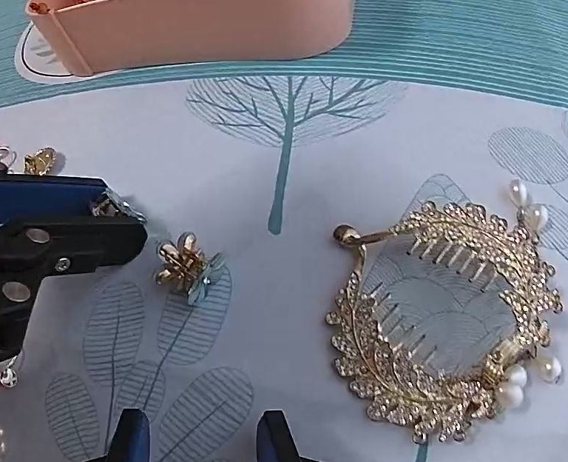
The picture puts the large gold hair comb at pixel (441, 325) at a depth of 5.3 inches.
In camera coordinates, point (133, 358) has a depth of 5.6 inches.
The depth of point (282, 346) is 5.4 inches.
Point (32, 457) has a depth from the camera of 5.0 inches.
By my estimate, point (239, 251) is 6.2 inches from the camera.
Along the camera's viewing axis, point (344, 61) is 8.1 inches out.
